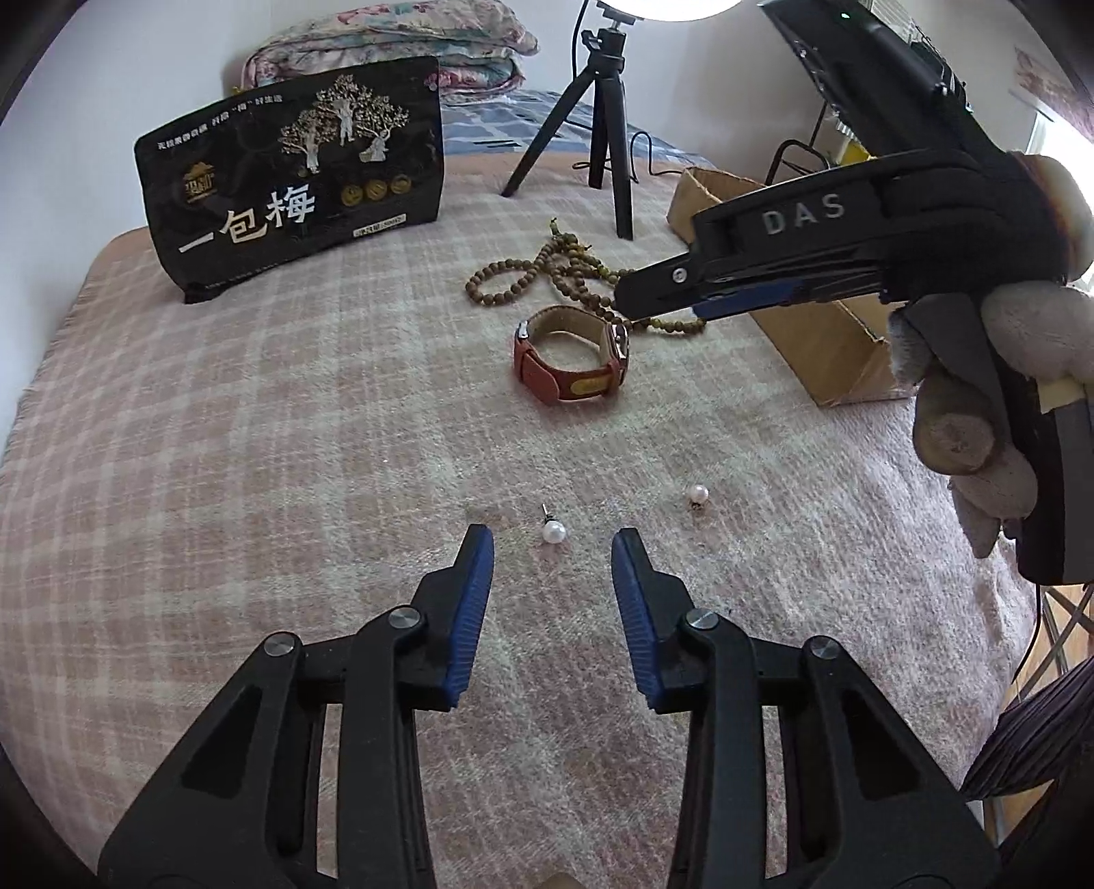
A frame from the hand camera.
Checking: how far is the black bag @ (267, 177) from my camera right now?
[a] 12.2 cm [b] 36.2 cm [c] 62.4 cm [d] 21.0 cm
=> [d] 21.0 cm
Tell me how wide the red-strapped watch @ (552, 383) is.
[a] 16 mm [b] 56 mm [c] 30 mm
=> [b] 56 mm
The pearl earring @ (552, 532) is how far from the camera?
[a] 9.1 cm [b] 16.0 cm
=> [b] 16.0 cm
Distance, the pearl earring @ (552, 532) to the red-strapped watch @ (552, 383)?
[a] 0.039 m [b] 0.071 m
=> [b] 0.071 m
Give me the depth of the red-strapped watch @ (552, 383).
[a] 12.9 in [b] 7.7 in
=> [b] 7.7 in
